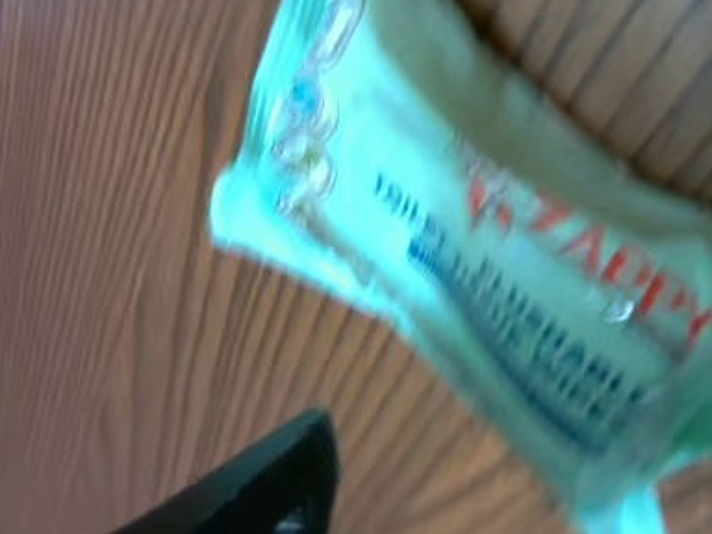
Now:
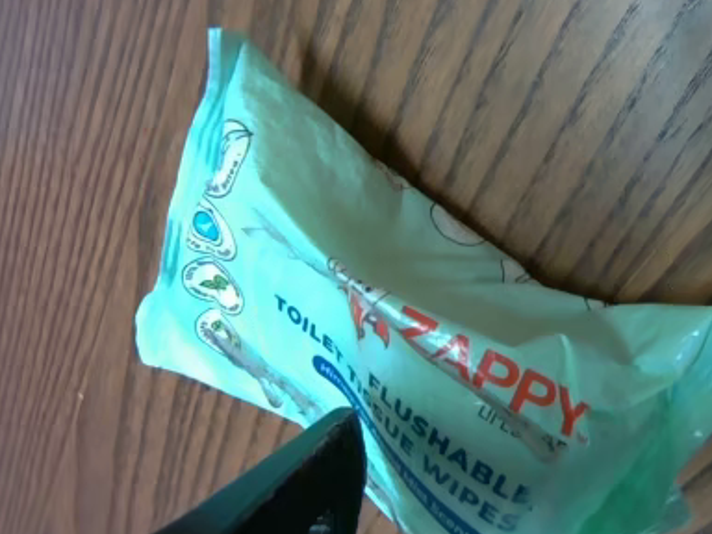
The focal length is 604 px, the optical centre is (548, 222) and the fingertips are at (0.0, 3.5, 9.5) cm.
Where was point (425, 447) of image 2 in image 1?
[538, 339]
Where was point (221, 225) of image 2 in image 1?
[322, 97]
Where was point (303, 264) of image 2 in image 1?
[417, 142]
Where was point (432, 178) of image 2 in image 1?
[533, 65]
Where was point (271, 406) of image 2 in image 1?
[356, 289]
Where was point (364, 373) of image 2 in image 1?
[475, 260]
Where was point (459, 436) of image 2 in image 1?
[578, 332]
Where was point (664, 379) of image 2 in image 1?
out of view
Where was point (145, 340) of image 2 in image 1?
[219, 219]
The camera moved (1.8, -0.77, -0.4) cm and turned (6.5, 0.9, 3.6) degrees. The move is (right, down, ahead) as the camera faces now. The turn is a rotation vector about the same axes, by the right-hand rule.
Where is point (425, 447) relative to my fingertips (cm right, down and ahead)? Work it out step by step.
Same point in image 1: (538, 339)
Lens distortion: small
Without the rotation = (538, 339) rotated by (-6.5, -0.9, -3.6) degrees = (538, 413)
Disparity in x = 538 - 425 = 113 px
Pixels from centre = 538 - 548 = -10 px
Depth = (focal length × move right - pixels from centre × move ahead) / disparity = (604 × 1.8 - (-10) × (-0.4)) / 113 = (1087.2 - 4) / 113 = 1083.2 / 113 = 9.6 cm
Right of the camera = (x - centre x) × depth / focal length = (425 - 548) × 9.6 / 604 = -2.0 cm
Down from the camera = (y - centre y) × depth / focal length = (447 - 222) × 9.6 / 604 = 3.6 cm
Offset = (right, down, depth) - fingertips = (-2.0, 3.6, 9.6) - (0.0, 3.5, 9.5) = (-2.0, 0.1, 0.1) cm
Would the fingertips close on that exact spot? yes
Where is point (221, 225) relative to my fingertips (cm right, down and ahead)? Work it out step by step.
Same point in image 1: (322, 97)
Lens distortion: small
Without the rotation = (322, 97) rotated by (-6.5, -0.9, -3.6) degrees = (310, 181)
Disparity in x = 310 - 221 = 89 px
Pixels from centre = 310 - 548 = -238 px
Depth = (focal length × move right - pixels from centre × move ahead) / disparity = (604 × 1.8 - (-238) × (-0.4)) / 89 = (1087.2 - 95.2) / 89 = 992 / 89 = 11.1 cm
Right of the camera = (x - centre x) × depth / focal length = (221 - 548) × 11.1 / 604 = -6.0 cm
Down from the camera = (y - centre y) × depth / focal length = (225 - 222) × 11.1 / 604 = 0.1 cm
Offset = (right, down, depth) - fingertips = (-6.0, 0.1, 11.1) - (0.0, 3.5, 9.5) = (-6.0, -3.4, 1.6) cm
Would the fingertips close on that exact spot? no
